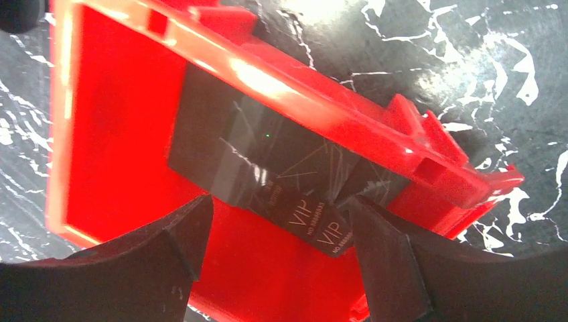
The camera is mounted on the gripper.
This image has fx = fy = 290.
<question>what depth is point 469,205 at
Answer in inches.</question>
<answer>3.4 in</answer>
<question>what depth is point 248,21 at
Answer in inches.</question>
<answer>5.4 in</answer>
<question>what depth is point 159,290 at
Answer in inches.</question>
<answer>3.4 in</answer>
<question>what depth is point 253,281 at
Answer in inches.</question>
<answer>6.2 in</answer>
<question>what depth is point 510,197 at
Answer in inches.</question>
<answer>6.2 in</answer>
